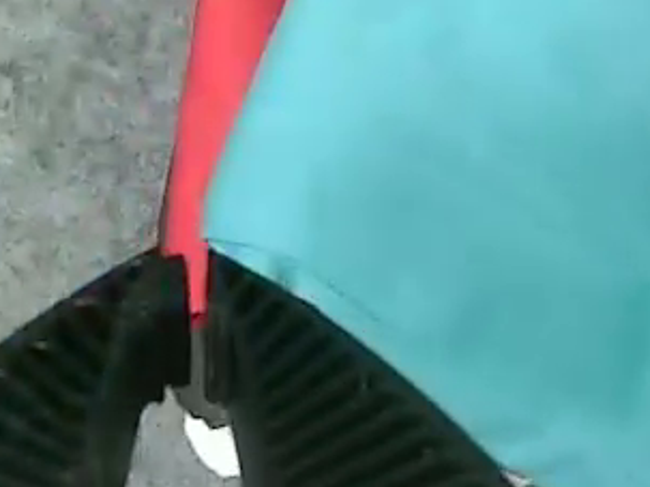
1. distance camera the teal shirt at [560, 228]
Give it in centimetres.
About 21.6 cm from the camera.
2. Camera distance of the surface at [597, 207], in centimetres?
Roughly 21.8 cm from the viewpoint.
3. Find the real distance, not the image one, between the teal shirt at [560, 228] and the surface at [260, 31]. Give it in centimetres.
About 9.0 cm, straight-line.
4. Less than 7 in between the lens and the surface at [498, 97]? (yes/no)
No
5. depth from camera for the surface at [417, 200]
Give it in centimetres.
Its depth is about 20.8 cm.
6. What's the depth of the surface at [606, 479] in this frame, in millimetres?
The depth is 212 mm.
